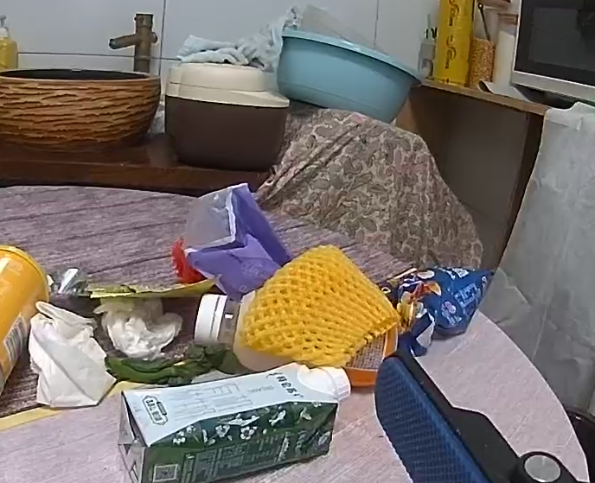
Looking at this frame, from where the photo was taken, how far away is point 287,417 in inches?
10.84

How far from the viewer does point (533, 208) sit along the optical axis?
901mm

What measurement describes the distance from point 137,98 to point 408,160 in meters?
0.549

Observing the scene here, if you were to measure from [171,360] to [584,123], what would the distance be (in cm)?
80.9

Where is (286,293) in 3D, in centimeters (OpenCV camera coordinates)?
(-0.7, 3.3, 34.4)

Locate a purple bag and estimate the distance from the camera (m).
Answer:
[234, 238], 0.378 m

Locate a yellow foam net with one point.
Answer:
(312, 306)

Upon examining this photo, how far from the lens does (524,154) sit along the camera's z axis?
1196mm

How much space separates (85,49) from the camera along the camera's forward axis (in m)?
1.201

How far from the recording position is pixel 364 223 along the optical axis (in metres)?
1.048

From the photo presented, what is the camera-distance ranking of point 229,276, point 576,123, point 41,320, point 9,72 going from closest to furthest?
1. point 41,320
2. point 229,276
3. point 576,123
4. point 9,72

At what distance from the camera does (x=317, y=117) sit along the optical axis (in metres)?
1.041

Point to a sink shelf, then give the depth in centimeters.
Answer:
[66, 163], 86.4 centimeters

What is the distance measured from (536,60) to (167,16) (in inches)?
35.65

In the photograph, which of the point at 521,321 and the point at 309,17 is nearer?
the point at 521,321

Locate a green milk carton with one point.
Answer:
(227, 435)

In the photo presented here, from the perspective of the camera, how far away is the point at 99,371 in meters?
0.313

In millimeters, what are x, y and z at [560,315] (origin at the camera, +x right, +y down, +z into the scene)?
(451, 126, 812)

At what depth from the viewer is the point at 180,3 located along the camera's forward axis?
48.46 inches

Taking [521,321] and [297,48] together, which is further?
[297,48]

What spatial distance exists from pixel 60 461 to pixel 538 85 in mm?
1135
